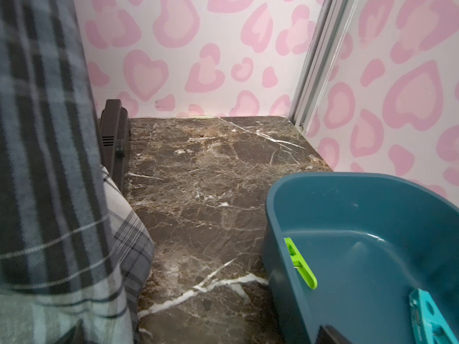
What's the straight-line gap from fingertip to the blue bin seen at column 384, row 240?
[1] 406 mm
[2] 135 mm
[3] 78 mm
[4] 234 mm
4
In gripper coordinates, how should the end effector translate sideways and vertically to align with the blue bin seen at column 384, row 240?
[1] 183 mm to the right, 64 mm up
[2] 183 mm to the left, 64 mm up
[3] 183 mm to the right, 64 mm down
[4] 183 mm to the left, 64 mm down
3
